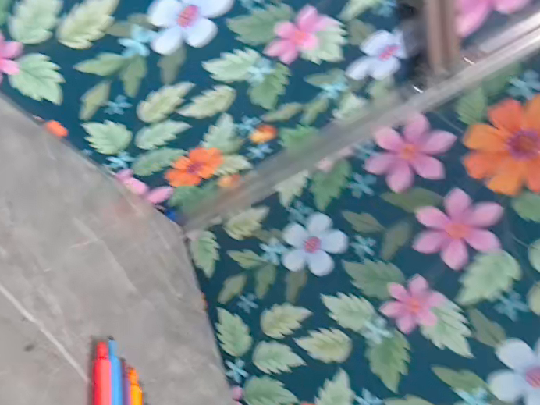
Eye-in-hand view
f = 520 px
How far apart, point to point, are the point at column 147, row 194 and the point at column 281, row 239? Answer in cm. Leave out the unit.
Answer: 22.3
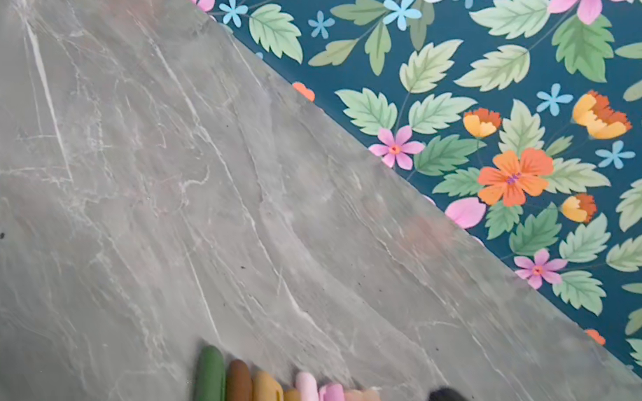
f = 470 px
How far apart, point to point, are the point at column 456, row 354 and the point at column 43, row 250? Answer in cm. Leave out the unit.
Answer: 35.7
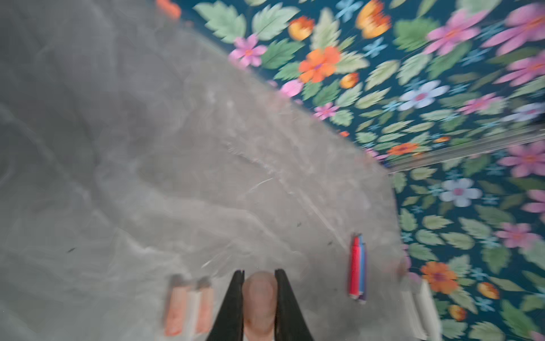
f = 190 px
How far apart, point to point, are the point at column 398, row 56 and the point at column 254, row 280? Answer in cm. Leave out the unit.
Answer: 44.9
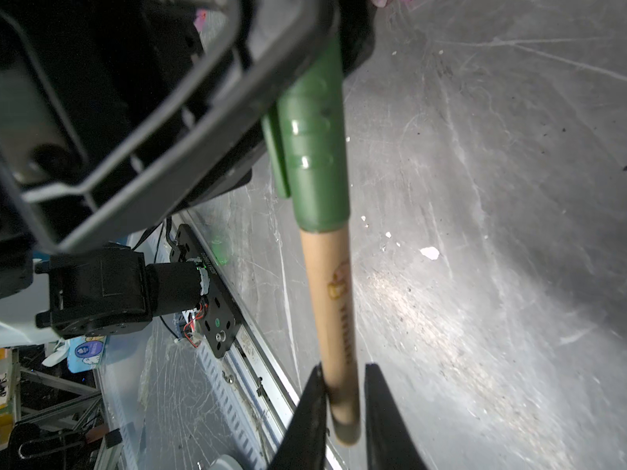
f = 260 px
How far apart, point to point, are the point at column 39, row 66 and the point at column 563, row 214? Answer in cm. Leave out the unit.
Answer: 20.9
